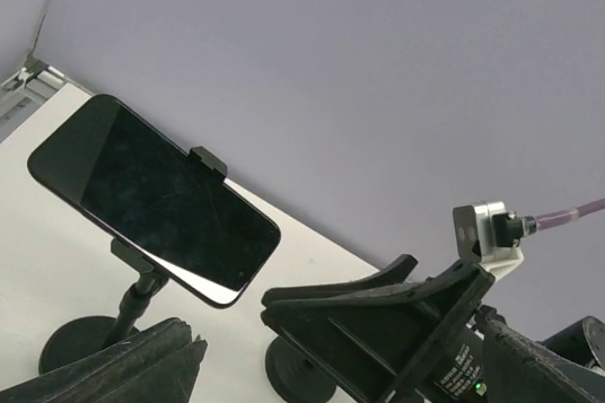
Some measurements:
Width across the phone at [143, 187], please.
Probably around 6.8cm.

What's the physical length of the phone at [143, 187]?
Best guess, 14.1cm.

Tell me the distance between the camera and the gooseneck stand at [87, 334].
50.5cm or so.

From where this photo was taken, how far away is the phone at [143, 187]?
Roughly 29.3cm.

